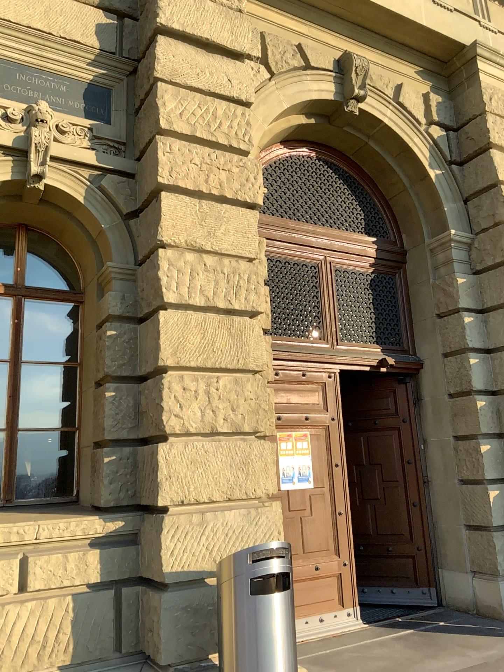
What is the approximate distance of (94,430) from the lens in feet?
14.8

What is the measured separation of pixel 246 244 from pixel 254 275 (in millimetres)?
290

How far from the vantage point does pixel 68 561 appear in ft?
13.2

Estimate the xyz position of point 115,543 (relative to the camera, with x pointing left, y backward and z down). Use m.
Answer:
(1.01, -4.15, 1.59)

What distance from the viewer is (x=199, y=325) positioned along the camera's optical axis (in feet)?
14.7

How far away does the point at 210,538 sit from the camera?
407 centimetres

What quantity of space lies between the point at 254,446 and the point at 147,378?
1.03 meters

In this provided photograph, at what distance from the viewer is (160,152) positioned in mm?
4711

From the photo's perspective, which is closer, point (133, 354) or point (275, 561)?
point (275, 561)

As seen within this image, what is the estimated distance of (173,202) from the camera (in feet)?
15.1

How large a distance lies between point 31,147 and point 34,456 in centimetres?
269

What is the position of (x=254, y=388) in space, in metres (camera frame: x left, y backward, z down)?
(-0.03, -4.55, 0.49)

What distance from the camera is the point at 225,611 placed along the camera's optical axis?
12.4 ft

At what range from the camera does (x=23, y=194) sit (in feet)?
15.4

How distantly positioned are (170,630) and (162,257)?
272 centimetres

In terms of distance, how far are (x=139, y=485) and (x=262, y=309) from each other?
1.76 metres

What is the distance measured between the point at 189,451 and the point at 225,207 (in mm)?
2110

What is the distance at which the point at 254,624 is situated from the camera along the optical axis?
3387mm

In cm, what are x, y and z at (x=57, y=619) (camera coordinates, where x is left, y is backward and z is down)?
(136, -394, 205)
